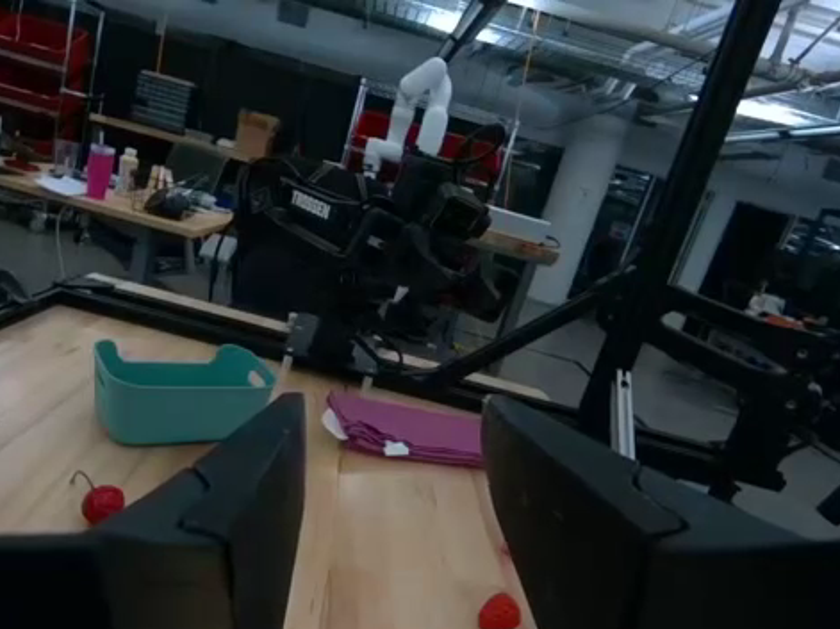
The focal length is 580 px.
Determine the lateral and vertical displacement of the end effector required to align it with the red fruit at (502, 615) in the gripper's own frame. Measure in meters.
0.095 m to the right, 0.251 m down.

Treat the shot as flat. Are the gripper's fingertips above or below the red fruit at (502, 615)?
Above.

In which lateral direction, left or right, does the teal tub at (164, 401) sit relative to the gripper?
Left.

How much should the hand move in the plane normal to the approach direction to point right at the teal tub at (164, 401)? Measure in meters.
0.150 m to the left, 0.156 m down.

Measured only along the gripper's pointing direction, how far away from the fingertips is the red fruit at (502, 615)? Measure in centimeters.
19.2 cm.

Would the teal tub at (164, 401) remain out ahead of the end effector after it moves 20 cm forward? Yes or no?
Yes.

